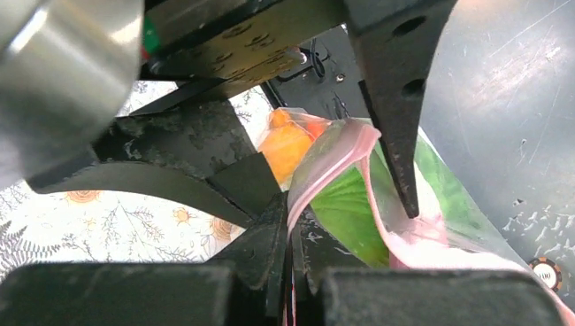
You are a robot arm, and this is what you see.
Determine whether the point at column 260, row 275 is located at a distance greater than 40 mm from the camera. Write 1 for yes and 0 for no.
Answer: 1
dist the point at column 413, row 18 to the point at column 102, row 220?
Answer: Around 43.7 cm.
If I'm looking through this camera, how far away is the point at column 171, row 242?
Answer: Looks like 42.6 cm.
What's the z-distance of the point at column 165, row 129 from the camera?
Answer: 11.6 cm from the camera.
